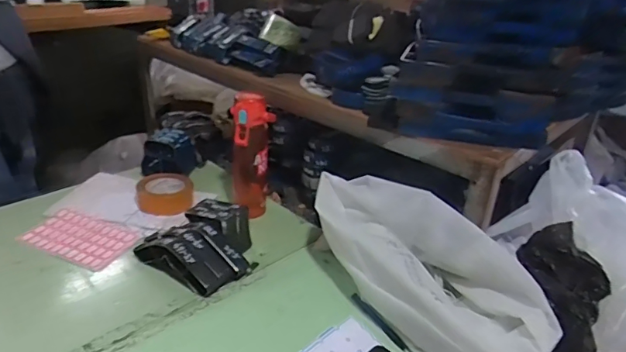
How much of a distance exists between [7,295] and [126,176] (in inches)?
15.70

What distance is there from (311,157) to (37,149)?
1.024 metres

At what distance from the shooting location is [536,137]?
0.773 m

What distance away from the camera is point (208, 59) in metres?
1.167

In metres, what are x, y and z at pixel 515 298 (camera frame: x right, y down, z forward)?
(0.291, 0.176, 0.682)

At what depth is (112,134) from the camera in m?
2.017

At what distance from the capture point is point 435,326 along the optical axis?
2.193ft

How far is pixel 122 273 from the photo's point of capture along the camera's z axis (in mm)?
853

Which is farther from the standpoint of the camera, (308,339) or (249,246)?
(249,246)

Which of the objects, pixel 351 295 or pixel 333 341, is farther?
pixel 351 295

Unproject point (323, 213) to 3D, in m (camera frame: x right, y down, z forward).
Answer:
(0.018, 0.066, 0.839)

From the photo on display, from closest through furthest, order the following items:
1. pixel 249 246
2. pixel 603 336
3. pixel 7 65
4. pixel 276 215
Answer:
pixel 603 336
pixel 249 246
pixel 276 215
pixel 7 65

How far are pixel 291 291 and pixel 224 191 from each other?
0.394 metres

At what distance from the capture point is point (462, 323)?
660 millimetres

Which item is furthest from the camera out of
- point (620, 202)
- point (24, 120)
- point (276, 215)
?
point (24, 120)

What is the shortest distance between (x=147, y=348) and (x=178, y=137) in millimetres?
573

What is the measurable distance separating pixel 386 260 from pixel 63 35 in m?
1.673

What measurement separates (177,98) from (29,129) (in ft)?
2.456

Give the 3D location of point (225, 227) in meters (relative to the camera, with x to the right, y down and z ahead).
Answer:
(-0.164, 0.096, 0.886)

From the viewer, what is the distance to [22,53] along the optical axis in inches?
50.40

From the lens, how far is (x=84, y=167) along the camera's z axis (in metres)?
1.693

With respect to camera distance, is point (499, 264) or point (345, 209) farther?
point (345, 209)

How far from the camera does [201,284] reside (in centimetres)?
80.9
